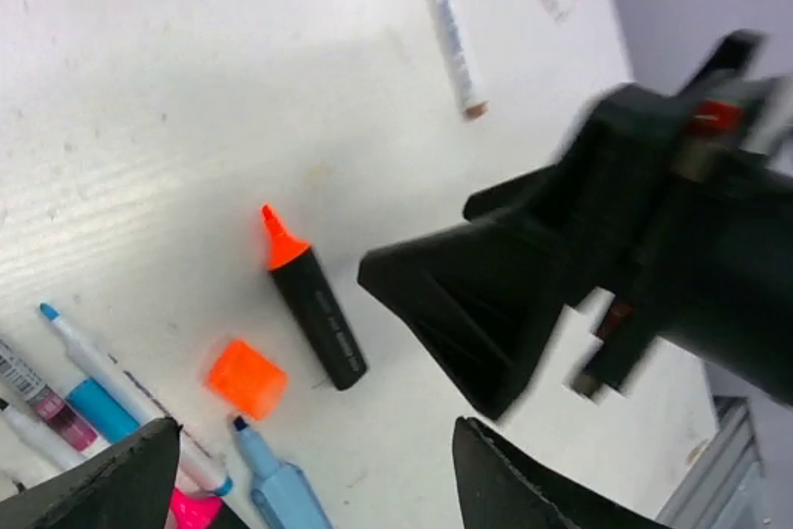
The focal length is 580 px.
How far does the orange cap at pixel (245, 378) sit to either side of the jaws? Tell me briefly.
About 4.2 cm to the left, I think.

How far is the orange cap at pixel (245, 378) in front of your fingers, counting only the direction they point? Tell me briefly.
About 8.4 cm.

